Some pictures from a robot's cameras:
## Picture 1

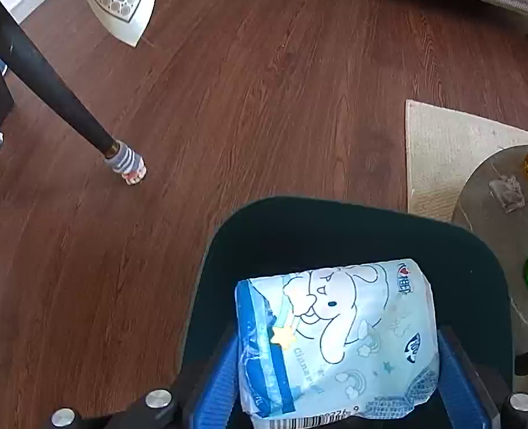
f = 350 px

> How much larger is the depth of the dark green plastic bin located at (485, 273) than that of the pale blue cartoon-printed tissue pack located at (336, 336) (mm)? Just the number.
118
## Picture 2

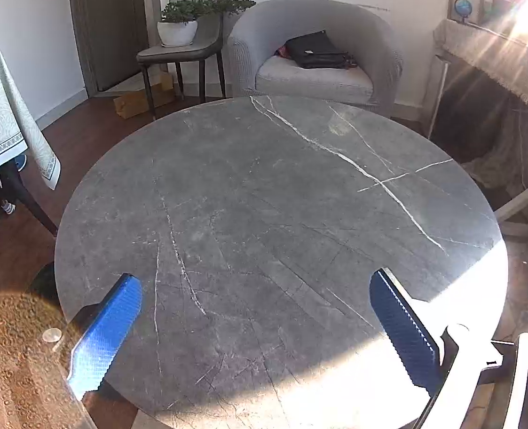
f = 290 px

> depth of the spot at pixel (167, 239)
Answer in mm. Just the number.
238
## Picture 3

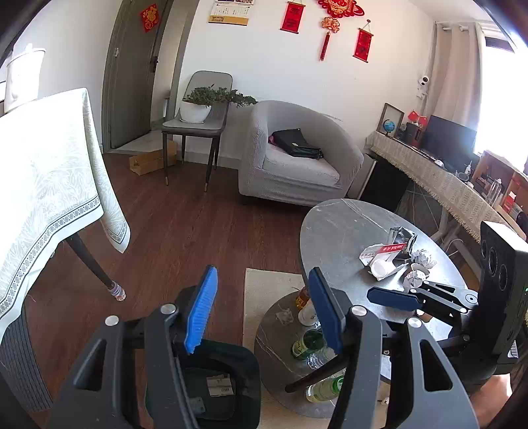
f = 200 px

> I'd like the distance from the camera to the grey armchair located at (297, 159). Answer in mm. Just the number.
1194
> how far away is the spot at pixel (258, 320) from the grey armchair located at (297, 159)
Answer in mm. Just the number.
925
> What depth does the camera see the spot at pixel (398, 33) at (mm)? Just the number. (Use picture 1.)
821
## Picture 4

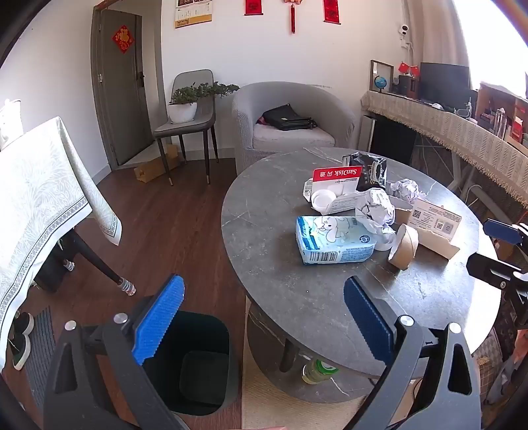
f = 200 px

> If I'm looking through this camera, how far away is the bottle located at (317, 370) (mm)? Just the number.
285
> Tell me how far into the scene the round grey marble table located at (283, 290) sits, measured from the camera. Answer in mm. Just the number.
164
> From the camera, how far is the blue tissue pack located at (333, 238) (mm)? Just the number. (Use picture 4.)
193
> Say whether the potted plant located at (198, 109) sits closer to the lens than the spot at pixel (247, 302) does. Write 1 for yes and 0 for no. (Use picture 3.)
0
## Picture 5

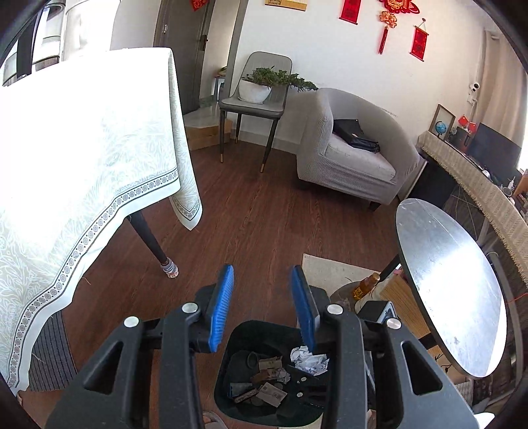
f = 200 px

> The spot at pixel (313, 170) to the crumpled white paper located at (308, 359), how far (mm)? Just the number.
1037
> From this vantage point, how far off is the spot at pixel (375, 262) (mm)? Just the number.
942
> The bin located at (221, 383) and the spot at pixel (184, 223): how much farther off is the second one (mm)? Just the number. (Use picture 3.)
588
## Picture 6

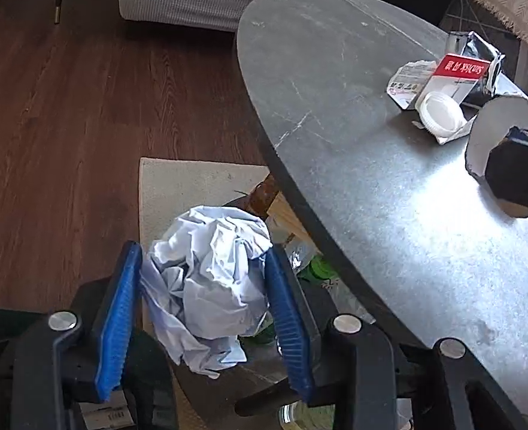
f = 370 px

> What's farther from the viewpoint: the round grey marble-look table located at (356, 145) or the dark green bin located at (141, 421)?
dark green bin
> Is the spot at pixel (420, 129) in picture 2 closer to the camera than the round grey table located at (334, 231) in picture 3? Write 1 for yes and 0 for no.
0
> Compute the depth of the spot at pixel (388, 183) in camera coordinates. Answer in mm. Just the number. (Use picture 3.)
1513
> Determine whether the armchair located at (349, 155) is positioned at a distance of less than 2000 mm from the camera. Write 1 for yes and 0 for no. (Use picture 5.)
1
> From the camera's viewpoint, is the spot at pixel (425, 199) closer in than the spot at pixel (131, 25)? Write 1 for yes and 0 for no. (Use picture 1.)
0
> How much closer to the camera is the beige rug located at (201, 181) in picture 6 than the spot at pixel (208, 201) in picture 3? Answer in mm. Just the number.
472
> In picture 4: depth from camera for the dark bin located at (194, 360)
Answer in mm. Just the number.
506
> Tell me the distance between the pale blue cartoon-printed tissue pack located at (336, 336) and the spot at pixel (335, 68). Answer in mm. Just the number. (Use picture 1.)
751
